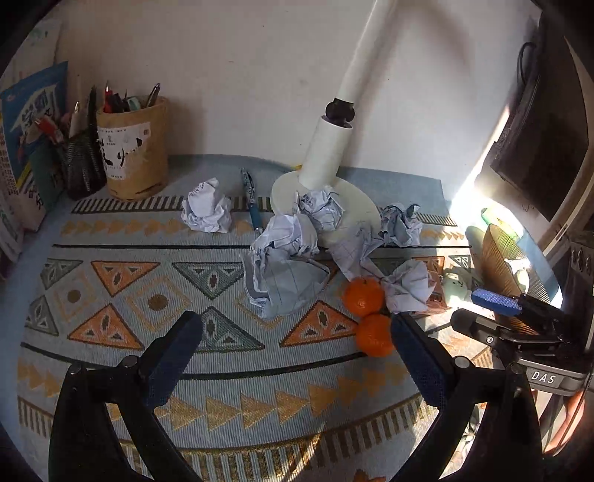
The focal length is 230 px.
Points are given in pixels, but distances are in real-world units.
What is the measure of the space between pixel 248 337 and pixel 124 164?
0.234 metres

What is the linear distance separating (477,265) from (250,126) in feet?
1.542

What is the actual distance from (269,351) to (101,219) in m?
0.252

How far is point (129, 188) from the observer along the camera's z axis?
0.222 meters

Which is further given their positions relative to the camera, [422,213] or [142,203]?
[422,213]

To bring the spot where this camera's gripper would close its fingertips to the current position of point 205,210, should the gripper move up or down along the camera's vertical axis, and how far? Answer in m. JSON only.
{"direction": "up", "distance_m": 0.071}

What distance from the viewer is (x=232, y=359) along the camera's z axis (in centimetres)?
15.8

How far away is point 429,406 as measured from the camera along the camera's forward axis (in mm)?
153

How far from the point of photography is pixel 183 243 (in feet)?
0.720

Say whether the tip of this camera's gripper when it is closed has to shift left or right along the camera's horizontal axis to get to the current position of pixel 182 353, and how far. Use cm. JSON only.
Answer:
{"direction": "left", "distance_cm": 4.7}

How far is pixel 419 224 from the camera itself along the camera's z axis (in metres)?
0.282

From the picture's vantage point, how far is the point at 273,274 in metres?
0.160

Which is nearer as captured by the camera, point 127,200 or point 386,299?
point 386,299

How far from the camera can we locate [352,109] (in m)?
0.239

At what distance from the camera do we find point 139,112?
6.68 inches

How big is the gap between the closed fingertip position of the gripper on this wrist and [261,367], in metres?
0.070

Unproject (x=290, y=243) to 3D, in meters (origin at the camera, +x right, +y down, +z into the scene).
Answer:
(-0.003, -0.004, 0.208)

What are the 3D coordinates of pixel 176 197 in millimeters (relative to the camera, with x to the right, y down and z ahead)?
(-151, -64, 262)

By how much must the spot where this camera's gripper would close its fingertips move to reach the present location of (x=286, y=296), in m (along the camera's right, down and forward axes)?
(-0.005, 0.000, 0.028)

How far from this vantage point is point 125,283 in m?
0.171

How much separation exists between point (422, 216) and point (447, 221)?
8.6 cm

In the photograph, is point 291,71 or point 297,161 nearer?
point 291,71

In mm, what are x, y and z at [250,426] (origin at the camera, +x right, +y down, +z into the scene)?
(-32, 129, 125)

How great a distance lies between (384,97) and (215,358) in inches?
16.05

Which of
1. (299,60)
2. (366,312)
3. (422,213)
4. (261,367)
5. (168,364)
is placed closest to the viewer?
(168,364)

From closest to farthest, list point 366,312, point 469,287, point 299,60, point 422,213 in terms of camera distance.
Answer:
point 366,312
point 299,60
point 469,287
point 422,213

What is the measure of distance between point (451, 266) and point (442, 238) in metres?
0.069
